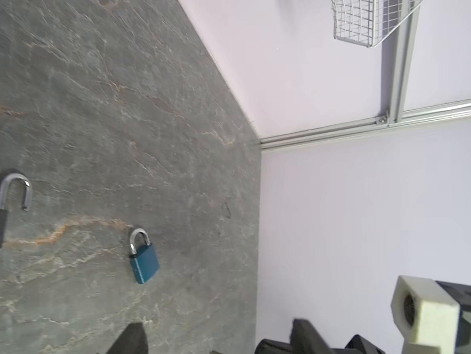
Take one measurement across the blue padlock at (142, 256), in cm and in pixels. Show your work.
Actual size ≈ 6.4 cm
Edge pixels: (134, 228), (149, 278)
Size in the image = √((149 − 134)² + (278 − 228)²) = 52 px
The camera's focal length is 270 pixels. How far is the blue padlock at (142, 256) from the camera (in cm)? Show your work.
Distance = focal length × actual size / size in the image = 270 × 6.4 / 52 = 33.2 cm
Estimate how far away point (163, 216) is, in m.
0.41
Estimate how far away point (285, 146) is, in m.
0.92
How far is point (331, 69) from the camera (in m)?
0.67
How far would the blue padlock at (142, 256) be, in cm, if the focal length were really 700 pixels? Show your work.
Distance = focal length × actual size / size in the image = 700 × 6.4 / 52 = 86.2 cm
